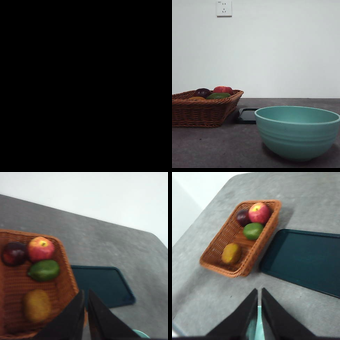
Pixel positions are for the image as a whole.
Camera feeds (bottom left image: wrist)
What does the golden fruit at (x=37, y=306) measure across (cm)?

~5.6 cm

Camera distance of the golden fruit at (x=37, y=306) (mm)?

~327 mm

